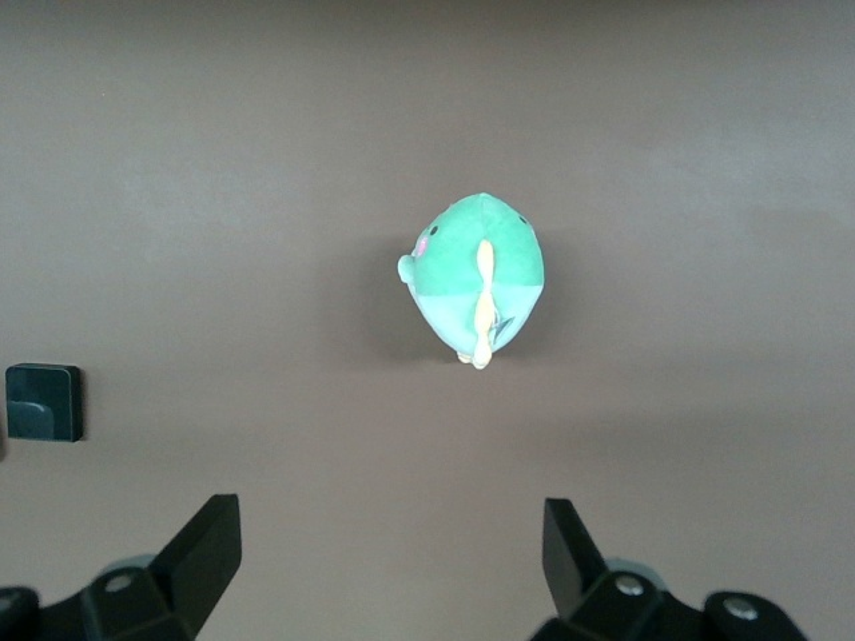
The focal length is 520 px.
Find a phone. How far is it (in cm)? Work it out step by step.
Pixel: (44, 402)
Endpoints: (44, 365), (44, 440)
Apparent size = 440 − 365 = 75 px
Actual size ≈ 8.4 cm
Distance from the camera = focal length × actual size / apparent size = 520 × 8.4 / 75 = 58.2 cm
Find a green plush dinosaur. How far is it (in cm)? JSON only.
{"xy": [476, 273], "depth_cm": 37.2}
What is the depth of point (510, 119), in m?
0.53
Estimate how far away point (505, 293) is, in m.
0.38
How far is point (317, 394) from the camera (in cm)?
56.9
